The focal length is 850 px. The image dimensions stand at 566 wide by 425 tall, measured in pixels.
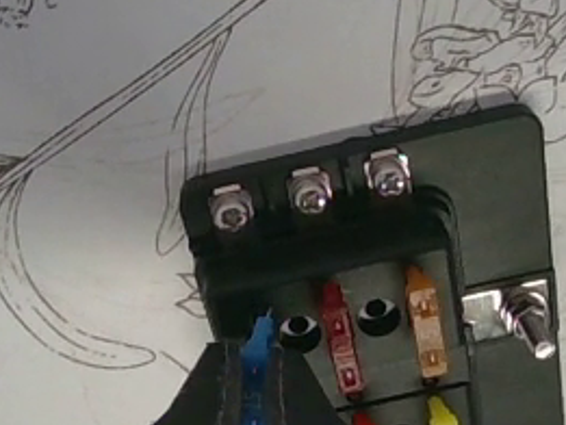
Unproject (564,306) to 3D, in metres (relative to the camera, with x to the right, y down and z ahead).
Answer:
(0.061, 0.021, 0.185)

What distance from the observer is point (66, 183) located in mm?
165

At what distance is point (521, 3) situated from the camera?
156 millimetres

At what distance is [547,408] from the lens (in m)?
0.186

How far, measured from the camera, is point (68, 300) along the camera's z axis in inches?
6.92

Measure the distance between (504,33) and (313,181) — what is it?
0.145 ft

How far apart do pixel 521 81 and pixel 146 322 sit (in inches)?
3.54

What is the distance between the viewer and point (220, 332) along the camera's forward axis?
0.531ft

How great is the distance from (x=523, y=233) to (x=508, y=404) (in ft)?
0.133

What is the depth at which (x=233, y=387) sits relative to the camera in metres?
0.118

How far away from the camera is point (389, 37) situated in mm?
157

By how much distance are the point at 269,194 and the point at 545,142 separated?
54mm

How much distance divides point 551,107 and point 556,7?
0.019 meters

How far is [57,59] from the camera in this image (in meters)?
0.155

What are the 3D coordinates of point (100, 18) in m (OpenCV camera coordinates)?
(-0.032, -0.034, 0.152)

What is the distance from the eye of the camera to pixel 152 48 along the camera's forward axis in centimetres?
15.5

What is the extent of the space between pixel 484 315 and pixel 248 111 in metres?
0.064

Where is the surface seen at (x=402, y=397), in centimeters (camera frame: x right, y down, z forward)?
(2.4, 3.8, 17.0)
